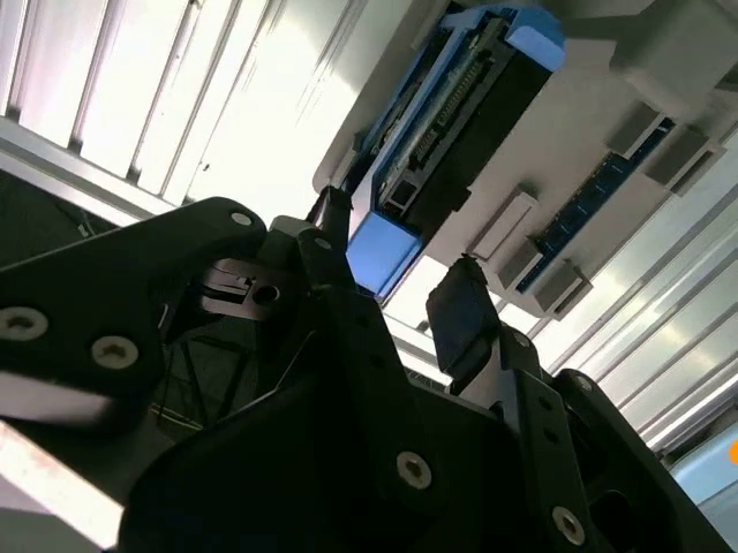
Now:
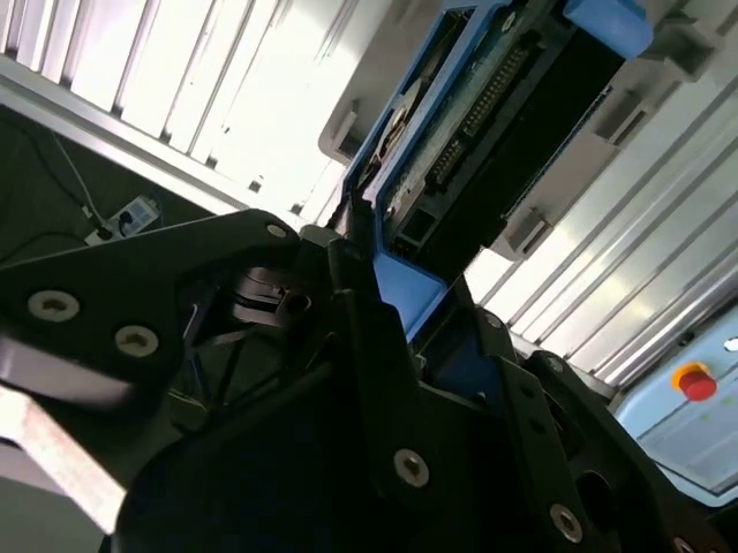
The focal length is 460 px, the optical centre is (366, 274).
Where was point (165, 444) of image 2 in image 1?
on the gripper
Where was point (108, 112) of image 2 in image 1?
[65, 148]
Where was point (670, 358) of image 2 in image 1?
[726, 427]
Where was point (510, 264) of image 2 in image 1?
[540, 319]
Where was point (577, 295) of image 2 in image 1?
[614, 355]
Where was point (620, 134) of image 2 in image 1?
[680, 178]
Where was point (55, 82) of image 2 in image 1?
[1, 114]
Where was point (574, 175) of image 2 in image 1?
[618, 222]
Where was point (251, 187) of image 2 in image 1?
hidden
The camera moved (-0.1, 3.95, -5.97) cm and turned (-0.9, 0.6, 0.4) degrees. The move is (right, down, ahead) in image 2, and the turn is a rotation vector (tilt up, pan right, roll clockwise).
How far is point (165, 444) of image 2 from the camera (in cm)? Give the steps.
Match in image 1: it moves with the camera, so can't triangulate
Depth by eye ≈ 6.4 cm
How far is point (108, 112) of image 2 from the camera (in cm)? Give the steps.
Match in image 1: (65, 148)
Lens distortion: small
With the camera's turn undone = (65, 148) rotated by (0.9, -0.6, -0.4) degrees = (56, 141)
Parallax in x = 56 − 108 = -52 px
Pixels from centre = 56 − 366 = -310 px
Depth = (focal length × move right − pixels from centre × move ahead) / parallax = (460 × (-0.1) − (-310) × (-5.97)) / (-52) = (-46 − 1850.7) / (-52) = -1896.7 / (-52) = 36.5 cm
